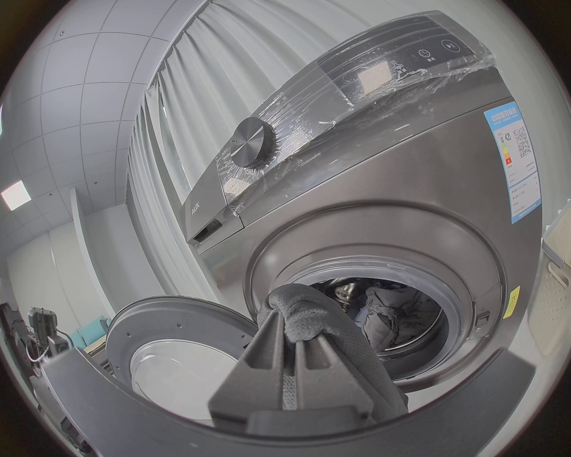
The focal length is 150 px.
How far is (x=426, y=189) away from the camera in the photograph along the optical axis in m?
0.105

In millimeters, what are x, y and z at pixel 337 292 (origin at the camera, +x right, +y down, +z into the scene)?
(201, 252, 555)

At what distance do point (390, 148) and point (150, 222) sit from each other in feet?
7.566

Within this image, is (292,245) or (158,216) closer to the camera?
(292,245)

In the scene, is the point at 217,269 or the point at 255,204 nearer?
the point at 255,204

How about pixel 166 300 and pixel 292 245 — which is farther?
pixel 166 300

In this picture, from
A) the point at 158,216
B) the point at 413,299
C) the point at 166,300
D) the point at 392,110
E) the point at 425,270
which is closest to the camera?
the point at 392,110

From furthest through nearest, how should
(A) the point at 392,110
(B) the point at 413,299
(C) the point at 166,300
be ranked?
(B) the point at 413,299 > (C) the point at 166,300 > (A) the point at 392,110

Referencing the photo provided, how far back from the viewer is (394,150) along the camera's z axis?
107 millimetres

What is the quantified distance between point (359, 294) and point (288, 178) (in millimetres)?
514

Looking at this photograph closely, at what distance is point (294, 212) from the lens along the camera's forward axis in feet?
0.576

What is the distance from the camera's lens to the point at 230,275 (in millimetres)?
301

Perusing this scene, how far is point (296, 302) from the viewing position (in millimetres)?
89

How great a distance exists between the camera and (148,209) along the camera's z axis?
4.772 feet

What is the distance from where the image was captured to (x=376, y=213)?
0.140m

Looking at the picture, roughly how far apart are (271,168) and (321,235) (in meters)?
0.096

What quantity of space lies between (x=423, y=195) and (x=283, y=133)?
0.487 feet

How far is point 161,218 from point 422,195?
1814 mm

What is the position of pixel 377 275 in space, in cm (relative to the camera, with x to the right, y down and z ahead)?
(10.4, 5.5, 15.5)

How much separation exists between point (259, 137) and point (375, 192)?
0.423 feet

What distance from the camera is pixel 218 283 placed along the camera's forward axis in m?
0.344

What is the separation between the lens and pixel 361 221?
15.1 cm

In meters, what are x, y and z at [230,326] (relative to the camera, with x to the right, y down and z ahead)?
(-0.110, 0.195, 0.261)
